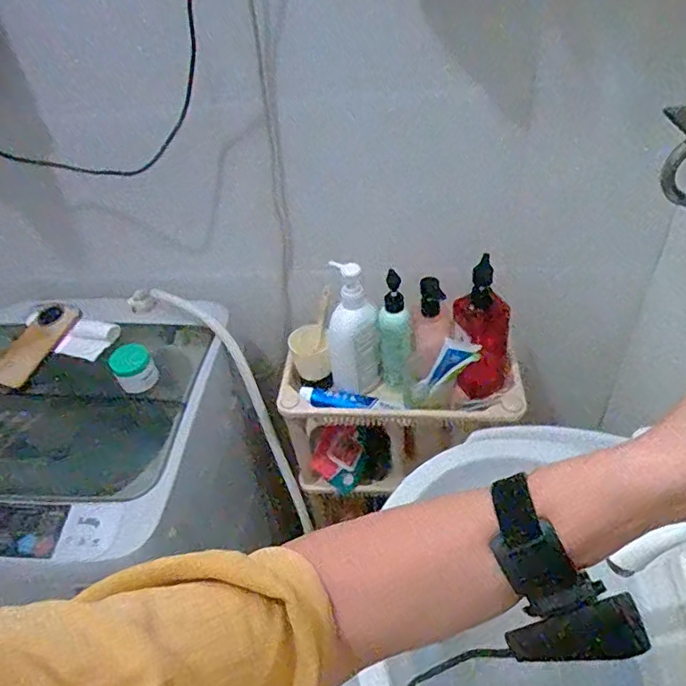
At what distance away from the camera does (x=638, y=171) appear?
81.1 centimetres

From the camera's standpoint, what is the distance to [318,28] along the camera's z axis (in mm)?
781

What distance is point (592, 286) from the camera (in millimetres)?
943

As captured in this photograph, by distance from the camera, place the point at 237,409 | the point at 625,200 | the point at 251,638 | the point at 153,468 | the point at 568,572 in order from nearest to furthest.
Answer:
the point at 251,638, the point at 568,572, the point at 153,468, the point at 625,200, the point at 237,409

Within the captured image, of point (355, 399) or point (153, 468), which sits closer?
point (153, 468)

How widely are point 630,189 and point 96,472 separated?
0.965 metres

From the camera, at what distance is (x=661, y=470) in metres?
0.278

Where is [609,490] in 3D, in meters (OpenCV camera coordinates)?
(0.142, 0.079, 0.286)

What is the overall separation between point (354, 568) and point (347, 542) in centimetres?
1.5

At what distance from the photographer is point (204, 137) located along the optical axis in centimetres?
80.0

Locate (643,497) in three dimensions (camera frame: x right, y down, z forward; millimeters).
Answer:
(157, 81, 281)

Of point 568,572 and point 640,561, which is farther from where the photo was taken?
point 640,561

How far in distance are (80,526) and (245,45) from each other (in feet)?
2.197

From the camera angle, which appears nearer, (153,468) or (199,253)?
(153,468)

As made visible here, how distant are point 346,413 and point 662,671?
0.508 meters

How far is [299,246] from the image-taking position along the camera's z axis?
1007mm

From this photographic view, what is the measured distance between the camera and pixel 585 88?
0.733m

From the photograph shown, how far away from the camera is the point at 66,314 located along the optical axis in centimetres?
92.7

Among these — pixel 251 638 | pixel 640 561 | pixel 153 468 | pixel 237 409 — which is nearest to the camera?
pixel 251 638

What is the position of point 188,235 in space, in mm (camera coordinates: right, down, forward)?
(-288, -200, 1000)

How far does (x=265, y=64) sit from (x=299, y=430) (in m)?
0.621

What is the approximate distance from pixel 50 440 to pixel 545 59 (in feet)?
3.024

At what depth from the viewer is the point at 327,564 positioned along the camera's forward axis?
0.315 meters
